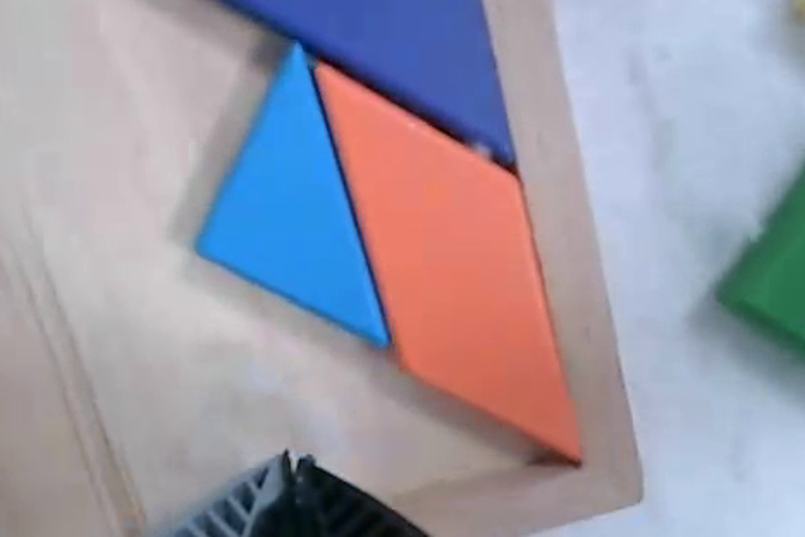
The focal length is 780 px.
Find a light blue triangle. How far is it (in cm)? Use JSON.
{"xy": [294, 207], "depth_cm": 10.9}
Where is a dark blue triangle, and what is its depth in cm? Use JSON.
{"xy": [355, 0], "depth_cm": 10.3}
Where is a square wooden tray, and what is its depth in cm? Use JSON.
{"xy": [570, 302], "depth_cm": 11.6}
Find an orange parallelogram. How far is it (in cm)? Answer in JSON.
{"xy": [467, 267], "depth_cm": 11.3}
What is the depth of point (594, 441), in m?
0.123
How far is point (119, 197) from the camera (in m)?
0.113
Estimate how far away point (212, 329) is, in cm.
12.0
